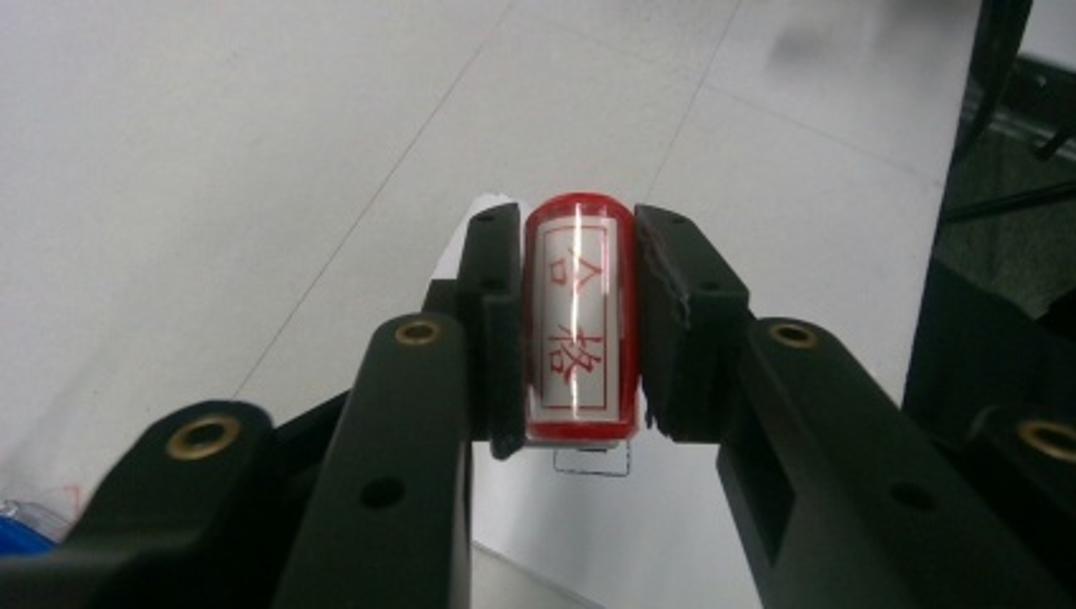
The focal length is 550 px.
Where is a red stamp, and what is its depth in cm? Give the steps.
Pixel: (579, 333)
Edges: (581, 194), (581, 440)
Size in the image = 440 - 194 = 246 px
True size ~ 4.7 cm
Distance from the camera = focal length * true size / size in the image = 550 * 4.7 / 246 = 10.5 cm
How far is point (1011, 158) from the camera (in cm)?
111.1
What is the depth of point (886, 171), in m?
0.23
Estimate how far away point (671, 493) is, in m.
0.17
